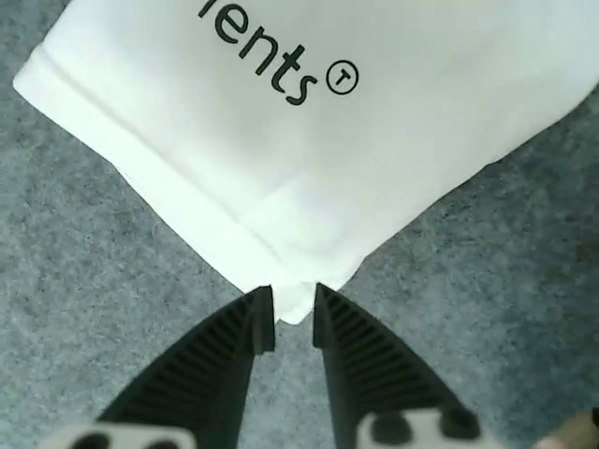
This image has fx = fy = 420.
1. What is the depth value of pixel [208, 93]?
around 167 mm
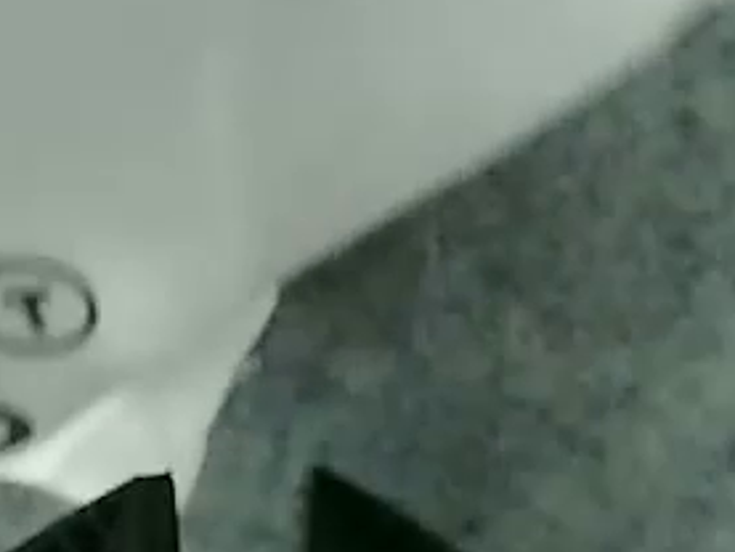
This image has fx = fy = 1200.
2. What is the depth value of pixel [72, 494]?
around 151 mm
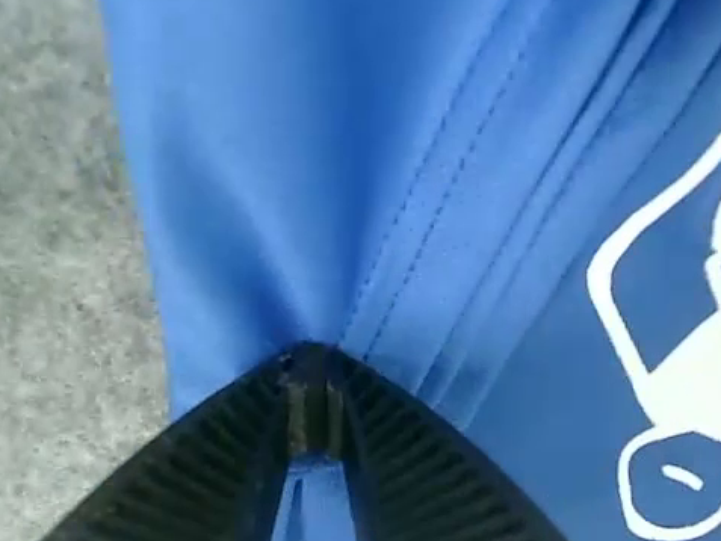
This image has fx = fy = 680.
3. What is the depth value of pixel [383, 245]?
around 121 mm
